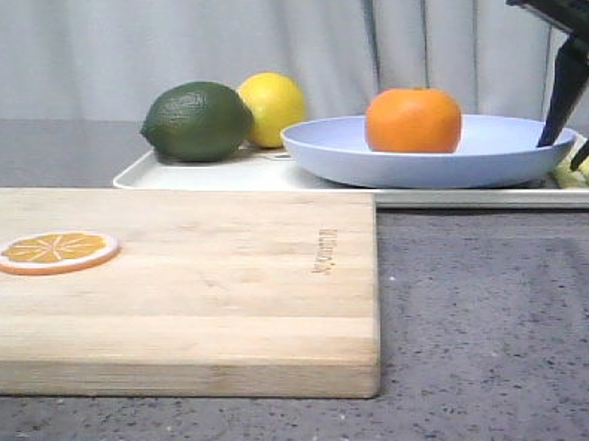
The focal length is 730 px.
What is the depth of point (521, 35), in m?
0.787
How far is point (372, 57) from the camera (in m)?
0.801
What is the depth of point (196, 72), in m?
0.814
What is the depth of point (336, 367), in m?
0.267
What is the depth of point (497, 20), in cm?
78.9
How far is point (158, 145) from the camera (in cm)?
59.8
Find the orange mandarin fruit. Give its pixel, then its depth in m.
(397, 119), 0.532 m
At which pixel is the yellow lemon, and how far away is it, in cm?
(276, 103), 64.3 cm
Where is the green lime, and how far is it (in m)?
(193, 121), 0.586 m
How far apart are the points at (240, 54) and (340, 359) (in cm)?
63.6
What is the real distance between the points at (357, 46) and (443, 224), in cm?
38.4
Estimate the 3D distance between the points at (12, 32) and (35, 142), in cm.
11.9
